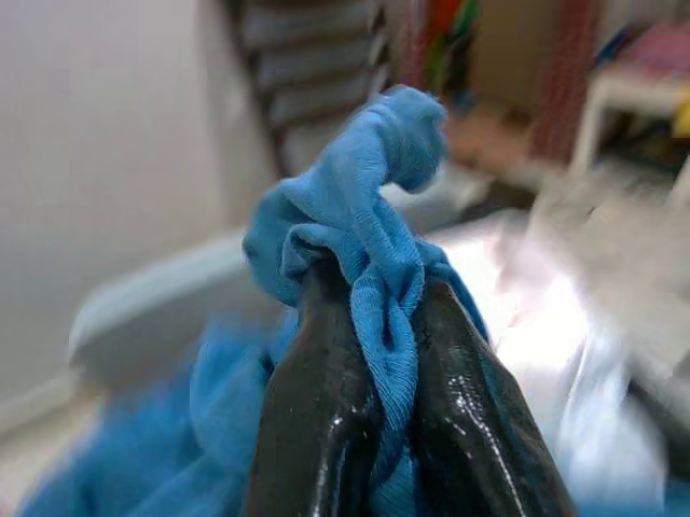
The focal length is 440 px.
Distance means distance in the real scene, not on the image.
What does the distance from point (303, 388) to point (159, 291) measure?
12.37 inches

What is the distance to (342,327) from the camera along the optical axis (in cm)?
6.6

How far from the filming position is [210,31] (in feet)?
2.63

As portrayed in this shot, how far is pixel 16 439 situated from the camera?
2.955ft

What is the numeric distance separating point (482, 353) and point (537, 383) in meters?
0.19

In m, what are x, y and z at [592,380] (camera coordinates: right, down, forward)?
(0.141, 0.069, 0.250)

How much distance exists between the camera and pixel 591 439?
0.725ft

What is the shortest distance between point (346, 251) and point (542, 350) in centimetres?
20.7

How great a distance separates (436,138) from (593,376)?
0.21 meters

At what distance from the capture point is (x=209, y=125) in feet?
2.82

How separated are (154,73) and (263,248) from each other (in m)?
0.82

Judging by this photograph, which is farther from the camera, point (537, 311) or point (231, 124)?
point (231, 124)

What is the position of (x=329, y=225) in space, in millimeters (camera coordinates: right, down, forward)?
(-4, -7, 87)

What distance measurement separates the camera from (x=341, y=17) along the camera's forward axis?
2.836 ft

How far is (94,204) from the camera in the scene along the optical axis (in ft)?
2.69

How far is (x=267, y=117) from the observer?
35.64 inches

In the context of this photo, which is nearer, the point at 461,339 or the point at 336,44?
the point at 461,339

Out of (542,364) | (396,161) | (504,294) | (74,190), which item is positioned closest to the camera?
(396,161)

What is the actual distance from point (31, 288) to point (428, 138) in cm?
95.9

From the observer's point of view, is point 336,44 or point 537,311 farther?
point 336,44

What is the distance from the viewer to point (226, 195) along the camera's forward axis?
0.94m

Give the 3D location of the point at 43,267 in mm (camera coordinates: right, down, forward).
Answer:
(-579, 11, 823)

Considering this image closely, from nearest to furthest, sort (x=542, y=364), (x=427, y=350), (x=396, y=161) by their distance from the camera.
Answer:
1. (x=427, y=350)
2. (x=396, y=161)
3. (x=542, y=364)
